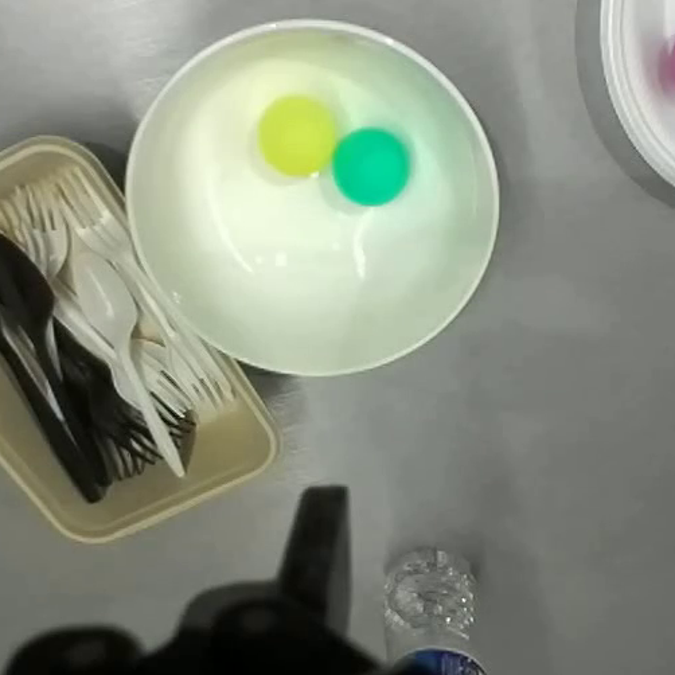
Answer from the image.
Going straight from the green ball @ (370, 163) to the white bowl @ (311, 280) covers 8.1 centimeters.
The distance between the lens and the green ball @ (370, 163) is 49.2 centimeters.
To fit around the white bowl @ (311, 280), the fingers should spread 17.5 centimeters.
